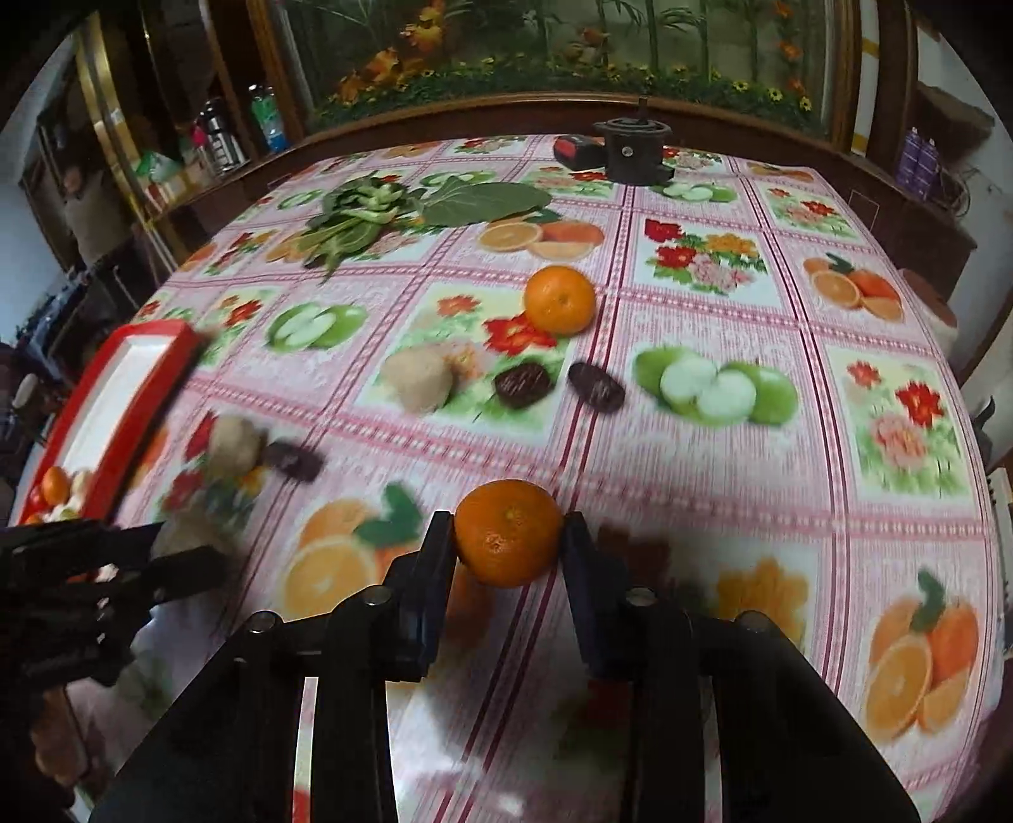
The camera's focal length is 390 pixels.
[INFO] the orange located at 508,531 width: 30 millimetres
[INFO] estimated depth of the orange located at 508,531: 103 millimetres
